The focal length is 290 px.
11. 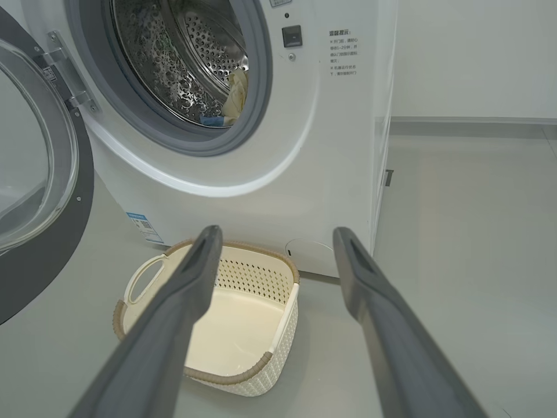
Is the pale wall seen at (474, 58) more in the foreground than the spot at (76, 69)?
no
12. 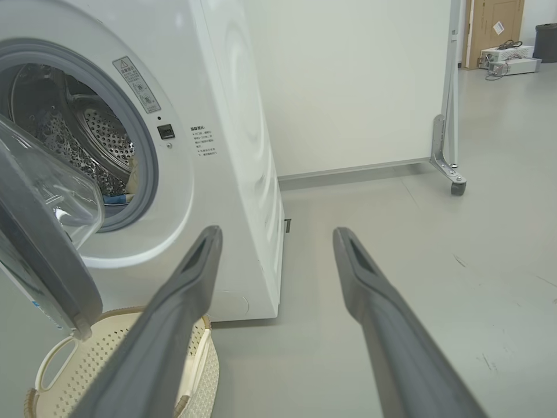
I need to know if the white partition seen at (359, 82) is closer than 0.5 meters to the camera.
no
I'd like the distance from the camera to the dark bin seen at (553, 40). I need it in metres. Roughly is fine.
2.15 meters, roughly.
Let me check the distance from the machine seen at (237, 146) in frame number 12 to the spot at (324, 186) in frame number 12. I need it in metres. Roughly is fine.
Roughly 0.73 meters.
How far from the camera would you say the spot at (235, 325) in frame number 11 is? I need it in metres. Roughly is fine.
It's 0.53 meters away.
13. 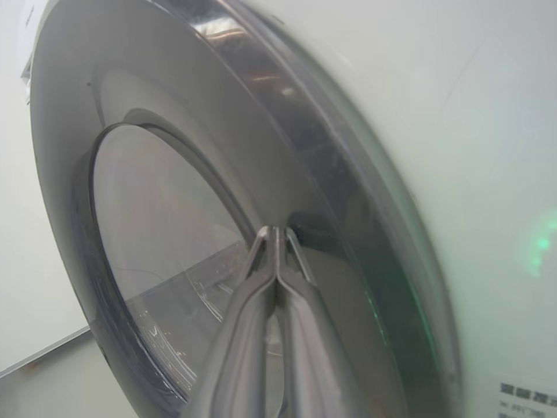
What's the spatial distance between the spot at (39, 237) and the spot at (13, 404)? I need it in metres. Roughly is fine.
Close to 0.46 meters.
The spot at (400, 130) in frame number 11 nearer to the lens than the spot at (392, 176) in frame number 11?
no
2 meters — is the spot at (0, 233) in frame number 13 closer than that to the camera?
yes
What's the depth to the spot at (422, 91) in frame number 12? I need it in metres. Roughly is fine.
The spot at (422, 91) in frame number 12 sits about 0.90 meters away.
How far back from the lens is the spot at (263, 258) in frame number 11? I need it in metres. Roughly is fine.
The depth is 0.50 meters.
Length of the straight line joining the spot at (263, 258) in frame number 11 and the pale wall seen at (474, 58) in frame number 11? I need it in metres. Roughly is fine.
Looks like 0.74 meters.
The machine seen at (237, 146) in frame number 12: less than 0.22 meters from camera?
no
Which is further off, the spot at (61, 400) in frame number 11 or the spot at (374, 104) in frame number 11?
That would be the spot at (61, 400) in frame number 11.
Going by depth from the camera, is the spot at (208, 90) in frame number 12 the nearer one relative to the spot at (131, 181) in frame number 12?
yes
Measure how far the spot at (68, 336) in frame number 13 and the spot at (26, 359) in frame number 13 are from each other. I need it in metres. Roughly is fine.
My estimate is 0.12 meters.
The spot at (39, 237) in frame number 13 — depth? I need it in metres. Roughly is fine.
0.78 meters or so.
